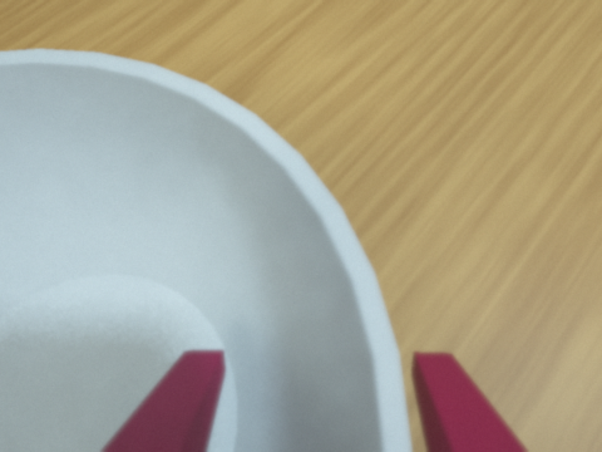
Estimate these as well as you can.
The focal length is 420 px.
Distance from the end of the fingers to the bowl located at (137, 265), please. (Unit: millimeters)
48
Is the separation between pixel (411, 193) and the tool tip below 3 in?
yes
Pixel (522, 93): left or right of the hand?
right
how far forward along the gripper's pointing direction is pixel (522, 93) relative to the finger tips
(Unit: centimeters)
6.4
